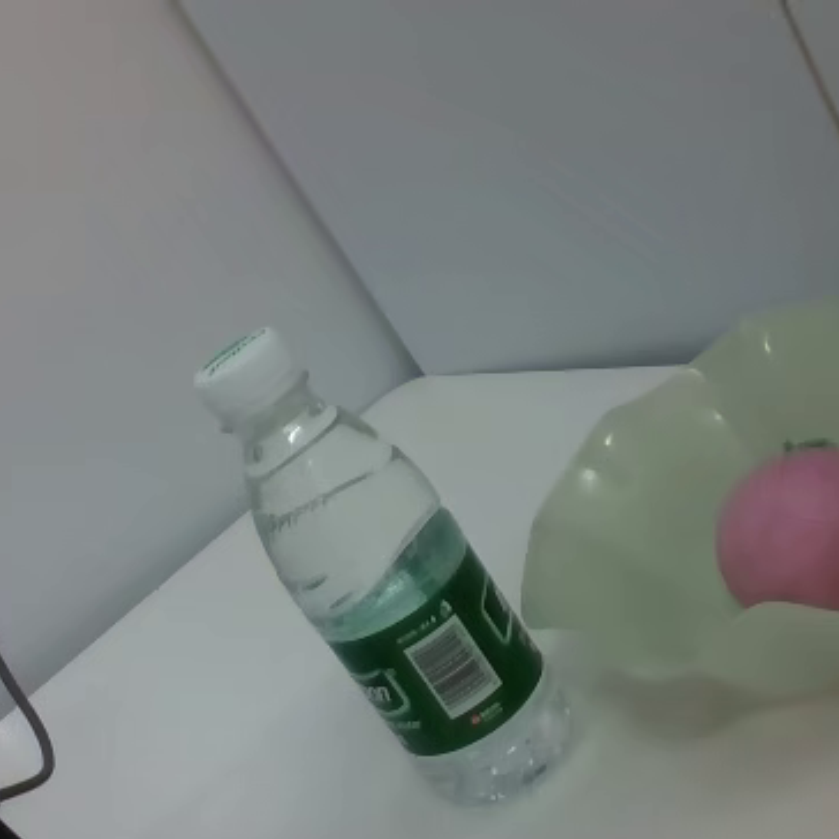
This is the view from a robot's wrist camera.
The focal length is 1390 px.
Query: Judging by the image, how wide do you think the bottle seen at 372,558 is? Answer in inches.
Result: approx. 2.3 in
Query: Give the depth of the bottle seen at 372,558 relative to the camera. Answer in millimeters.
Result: approx. 442 mm
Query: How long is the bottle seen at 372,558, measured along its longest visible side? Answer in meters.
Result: approx. 0.178 m
